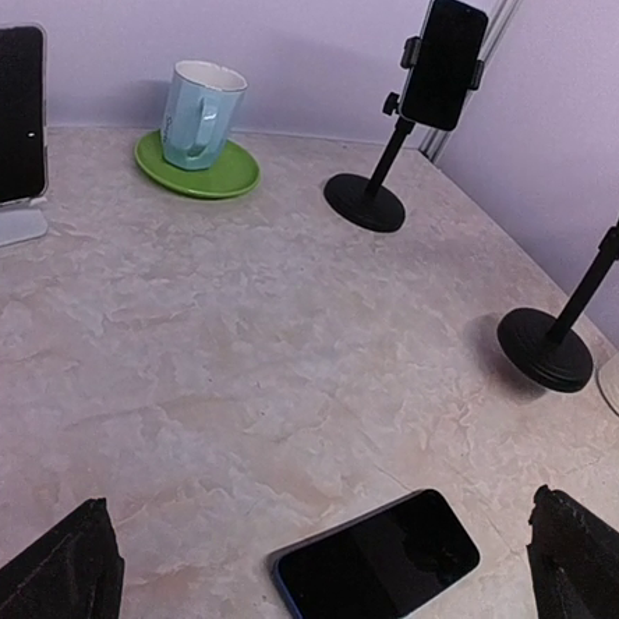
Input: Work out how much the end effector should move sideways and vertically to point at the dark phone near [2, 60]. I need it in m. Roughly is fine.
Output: 0.25 metres to the left and 0.11 metres up.
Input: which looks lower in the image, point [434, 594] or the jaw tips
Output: Point [434, 594].
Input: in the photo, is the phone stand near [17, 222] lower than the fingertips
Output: No.
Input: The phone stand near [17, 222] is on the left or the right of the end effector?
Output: Left.
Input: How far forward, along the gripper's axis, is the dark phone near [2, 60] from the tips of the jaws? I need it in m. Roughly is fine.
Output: Around 0.29 metres.
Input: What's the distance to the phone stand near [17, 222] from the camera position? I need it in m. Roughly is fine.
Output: Around 0.38 metres.
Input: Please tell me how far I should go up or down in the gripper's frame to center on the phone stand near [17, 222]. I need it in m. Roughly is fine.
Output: 0.03 metres down.
